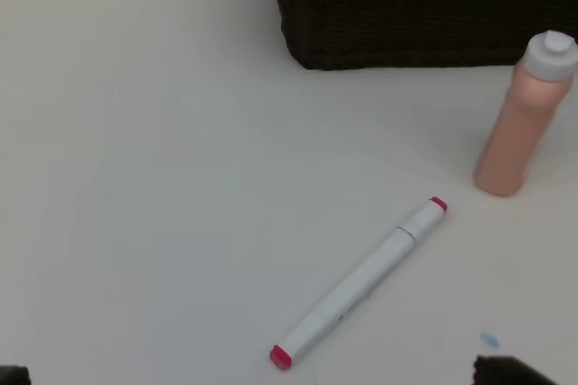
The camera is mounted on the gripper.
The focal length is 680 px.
To swap the places of the marker @ (360,283) and the pink bottle @ (525,115), which way in the image must the marker @ (360,283) move, left or right? -> Right
From the camera's view, to catch the pink bottle @ (525,115) before it topples sideways into the marker @ (360,283), put the support on its right or left side? -> Left
